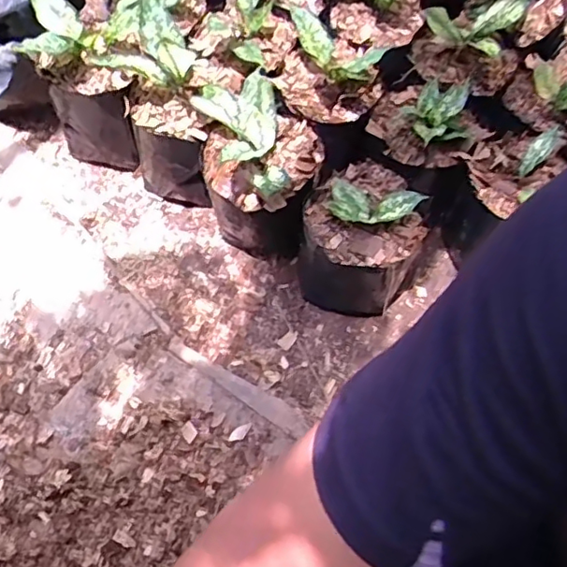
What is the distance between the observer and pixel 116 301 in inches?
33.41

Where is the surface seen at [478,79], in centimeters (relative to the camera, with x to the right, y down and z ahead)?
(27.8, -29.0, 84.4)

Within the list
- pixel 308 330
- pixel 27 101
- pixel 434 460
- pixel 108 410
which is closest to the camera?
pixel 434 460

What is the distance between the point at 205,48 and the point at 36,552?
0.71 meters

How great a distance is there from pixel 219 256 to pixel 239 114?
228 millimetres

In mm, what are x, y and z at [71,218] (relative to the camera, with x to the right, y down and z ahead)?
(-323, -99, 903)

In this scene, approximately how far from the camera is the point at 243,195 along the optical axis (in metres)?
0.77

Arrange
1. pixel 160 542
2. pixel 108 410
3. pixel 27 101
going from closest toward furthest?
pixel 160 542
pixel 108 410
pixel 27 101

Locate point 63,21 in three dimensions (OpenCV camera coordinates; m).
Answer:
(-0.307, -0.365, 0.826)

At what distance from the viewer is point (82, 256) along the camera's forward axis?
87.7cm

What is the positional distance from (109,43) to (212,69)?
0.15 m

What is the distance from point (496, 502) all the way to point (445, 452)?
0.03 metres

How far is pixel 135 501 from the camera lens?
70.5 cm

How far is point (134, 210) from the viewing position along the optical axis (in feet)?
3.04

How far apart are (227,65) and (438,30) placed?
30.1 cm

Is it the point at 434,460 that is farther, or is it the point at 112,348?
the point at 112,348

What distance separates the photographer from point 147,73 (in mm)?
790

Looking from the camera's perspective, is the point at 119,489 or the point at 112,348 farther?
the point at 112,348

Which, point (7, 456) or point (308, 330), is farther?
point (308, 330)

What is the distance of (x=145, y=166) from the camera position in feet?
2.95

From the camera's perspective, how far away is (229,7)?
899mm

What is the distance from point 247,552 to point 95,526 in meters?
0.48

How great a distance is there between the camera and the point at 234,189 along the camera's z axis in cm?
77.4
